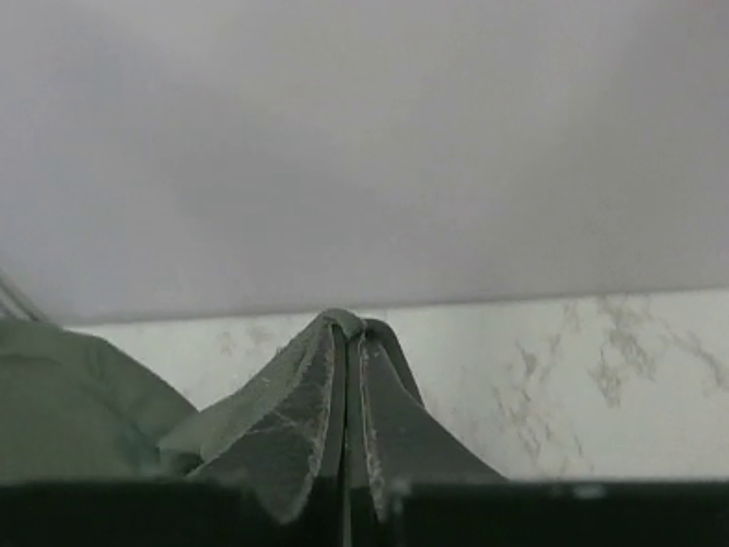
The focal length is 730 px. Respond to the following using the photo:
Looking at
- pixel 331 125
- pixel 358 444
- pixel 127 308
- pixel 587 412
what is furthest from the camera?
pixel 127 308

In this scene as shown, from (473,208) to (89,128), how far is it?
0.401 meters

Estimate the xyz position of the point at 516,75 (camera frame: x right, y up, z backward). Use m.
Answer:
(0.129, 0.168, -0.609)

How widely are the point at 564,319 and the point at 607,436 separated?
14.5cm

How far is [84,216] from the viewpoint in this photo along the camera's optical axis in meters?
0.841

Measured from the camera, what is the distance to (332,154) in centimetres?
71.0

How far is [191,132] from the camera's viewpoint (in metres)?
0.717

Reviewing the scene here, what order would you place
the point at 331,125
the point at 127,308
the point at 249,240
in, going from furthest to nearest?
the point at 127,308 > the point at 249,240 > the point at 331,125

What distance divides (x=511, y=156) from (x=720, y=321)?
0.939 ft

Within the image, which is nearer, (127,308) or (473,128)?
(473,128)

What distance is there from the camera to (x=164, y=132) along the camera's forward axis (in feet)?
2.370

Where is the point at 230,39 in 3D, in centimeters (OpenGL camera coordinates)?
(-11.7, 20.4, -62.5)

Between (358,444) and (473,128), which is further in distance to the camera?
(473,128)

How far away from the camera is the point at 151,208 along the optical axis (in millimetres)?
814

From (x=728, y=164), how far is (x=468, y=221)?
24.7 centimetres

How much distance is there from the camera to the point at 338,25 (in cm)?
59.9

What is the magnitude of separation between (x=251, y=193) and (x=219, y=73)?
0.152m

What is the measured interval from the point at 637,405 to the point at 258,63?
0.486m

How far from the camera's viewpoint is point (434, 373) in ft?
2.640

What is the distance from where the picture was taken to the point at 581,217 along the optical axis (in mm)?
724

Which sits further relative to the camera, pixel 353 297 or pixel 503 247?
pixel 353 297

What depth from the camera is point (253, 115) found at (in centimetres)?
68.8

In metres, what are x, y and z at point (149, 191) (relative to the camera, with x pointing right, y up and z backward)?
(-0.237, 0.090, -0.793)
